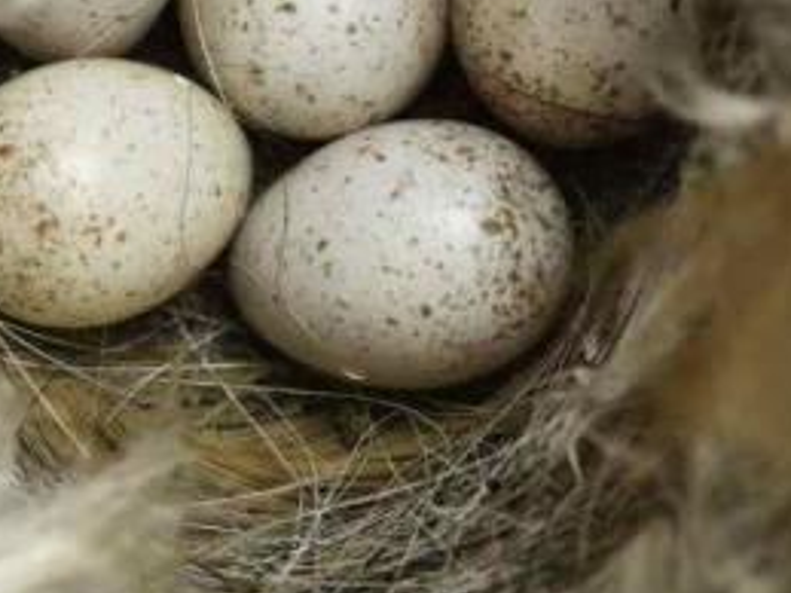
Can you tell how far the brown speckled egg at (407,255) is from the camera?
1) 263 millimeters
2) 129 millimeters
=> 2
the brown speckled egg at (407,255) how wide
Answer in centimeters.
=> 1.3 centimeters.
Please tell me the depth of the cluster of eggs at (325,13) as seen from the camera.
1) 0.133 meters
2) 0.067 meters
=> 1
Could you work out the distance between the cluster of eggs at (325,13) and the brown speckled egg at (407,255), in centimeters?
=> 1.3 centimeters.
